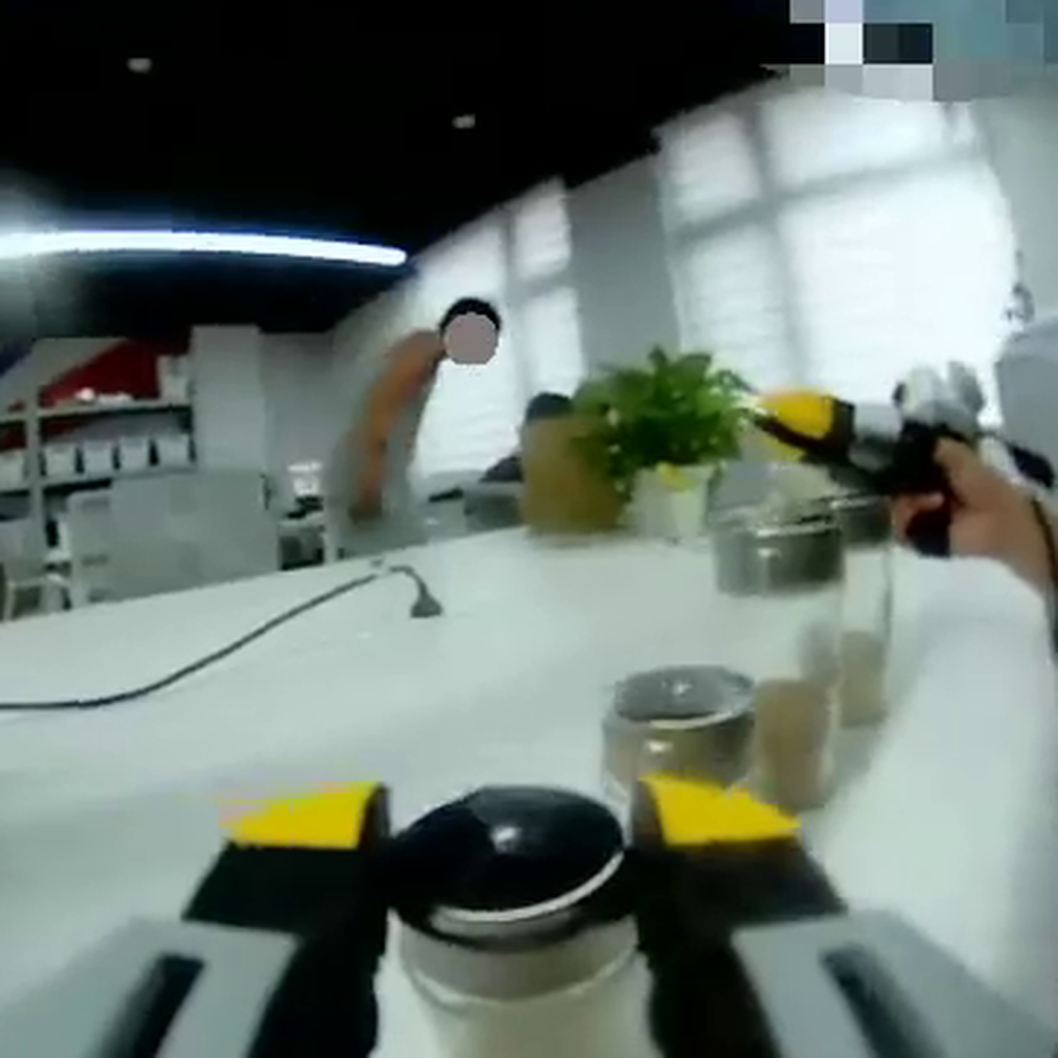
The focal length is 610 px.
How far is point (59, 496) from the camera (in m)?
3.91
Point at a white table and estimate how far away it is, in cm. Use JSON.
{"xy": [237, 730], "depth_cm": 36.2}
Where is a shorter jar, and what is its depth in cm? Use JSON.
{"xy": [677, 727], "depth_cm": 14.0}
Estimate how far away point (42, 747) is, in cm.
30.9
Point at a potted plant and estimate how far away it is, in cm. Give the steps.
Location: (660, 432)
Endpoints: (609, 479), (747, 391)
Size in the image = sqrt((747 - 609)^2 + (479 - 391)^2) = 164 px
True size ≈ 32.8 cm
Depth = focal length * true size / size in the image = 610 * 32.8 / 164 = 122.0 cm
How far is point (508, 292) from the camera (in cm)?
384.9
